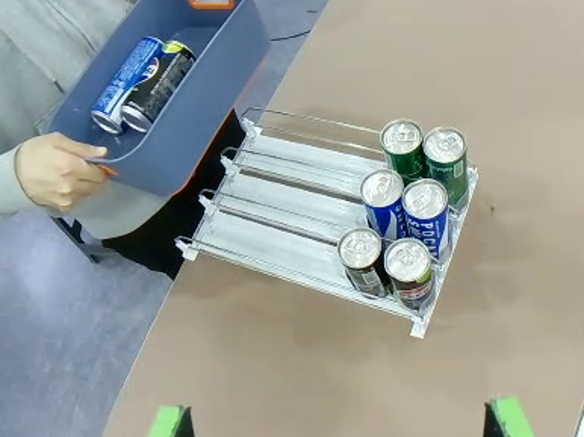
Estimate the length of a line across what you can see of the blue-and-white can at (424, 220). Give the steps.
True size ~ 4.9 cm
Opposite edges: (407, 222), (448, 218)
Size in pixels = sqrt((448 - 407)**2 + (222 - 218)**2) = 41 px
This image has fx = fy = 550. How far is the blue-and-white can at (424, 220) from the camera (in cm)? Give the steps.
Depth = focal length * true size / size in pixels = 550 * 4.9 / 41 = 65.7 cm
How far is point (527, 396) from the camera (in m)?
0.625
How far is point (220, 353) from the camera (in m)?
0.731
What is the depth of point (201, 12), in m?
0.691
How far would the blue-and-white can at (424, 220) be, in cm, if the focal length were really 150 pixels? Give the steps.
Depth = focal length * true size / size in pixels = 150 * 4.9 / 41 = 17.9 cm
